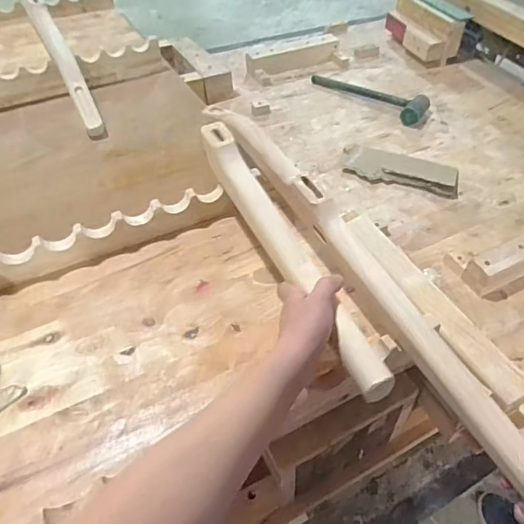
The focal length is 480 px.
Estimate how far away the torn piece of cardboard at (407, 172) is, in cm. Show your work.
Endpoints: (344, 159), (458, 183)
Actual size ≈ 26.1 cm
Size in the image = √((458 − 344)² + (183 − 159)²) = 116 px
Depth = focal length × actual size ÷ size in the image = 480 × 26.1 ÷ 116 = 108.0 cm
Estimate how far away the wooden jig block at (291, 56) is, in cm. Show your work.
Endpoints: (247, 82), (350, 57)
Actual size ≈ 30.0 cm
Size in the image = √((350 − 247)² + (82 − 57)²) = 106 px
Depth = focal length × actual size ÷ size in the image = 480 × 30.0 ÷ 106 = 135.8 cm
